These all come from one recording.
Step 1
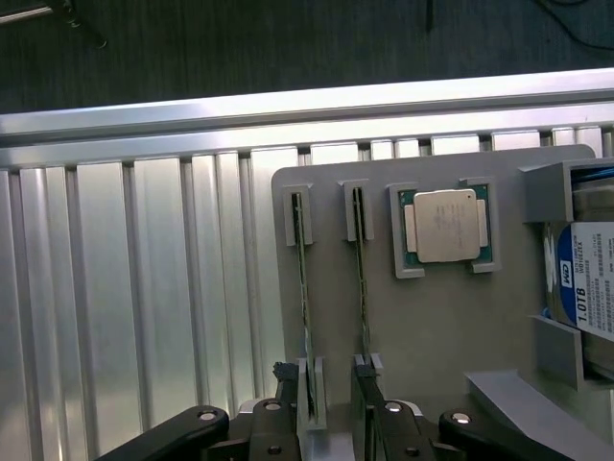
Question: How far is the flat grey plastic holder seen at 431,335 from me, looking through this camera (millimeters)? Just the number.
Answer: 242

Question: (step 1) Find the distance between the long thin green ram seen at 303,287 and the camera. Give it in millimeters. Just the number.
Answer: 229

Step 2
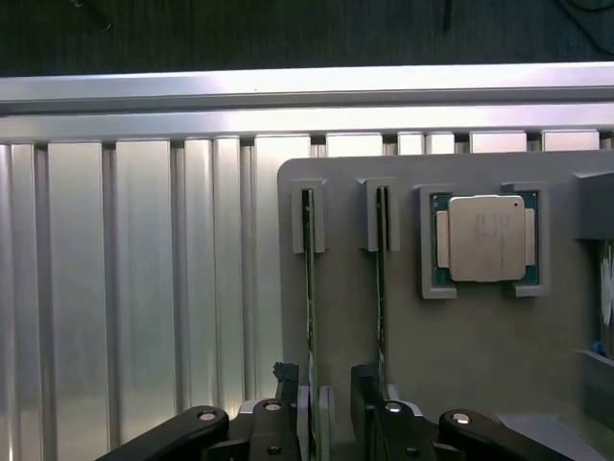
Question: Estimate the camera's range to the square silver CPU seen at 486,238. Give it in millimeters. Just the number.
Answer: 188

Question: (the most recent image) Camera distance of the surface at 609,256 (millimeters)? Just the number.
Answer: 187

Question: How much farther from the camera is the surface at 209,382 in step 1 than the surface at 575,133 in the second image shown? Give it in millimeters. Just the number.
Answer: 48

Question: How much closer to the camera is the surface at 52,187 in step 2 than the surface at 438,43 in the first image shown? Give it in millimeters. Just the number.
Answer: 869

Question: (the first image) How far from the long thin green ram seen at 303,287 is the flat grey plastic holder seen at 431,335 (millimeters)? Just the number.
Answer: 89

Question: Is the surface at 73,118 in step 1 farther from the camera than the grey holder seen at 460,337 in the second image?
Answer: Yes.

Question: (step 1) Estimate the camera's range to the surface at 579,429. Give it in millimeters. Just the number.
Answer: 172

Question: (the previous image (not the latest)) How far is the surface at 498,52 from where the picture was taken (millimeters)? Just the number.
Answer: 1084

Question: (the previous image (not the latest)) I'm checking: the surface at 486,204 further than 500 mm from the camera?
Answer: No.

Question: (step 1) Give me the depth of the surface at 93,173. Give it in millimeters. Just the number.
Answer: 254

